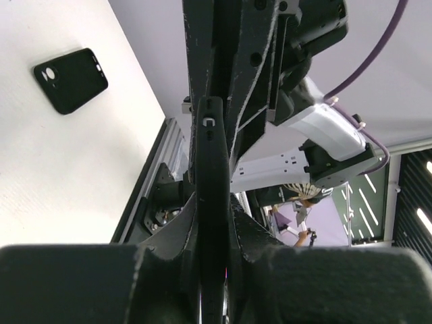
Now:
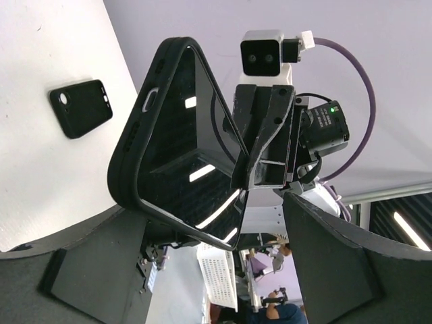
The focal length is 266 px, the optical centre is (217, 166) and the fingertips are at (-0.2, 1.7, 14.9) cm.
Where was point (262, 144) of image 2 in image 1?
[238, 109]
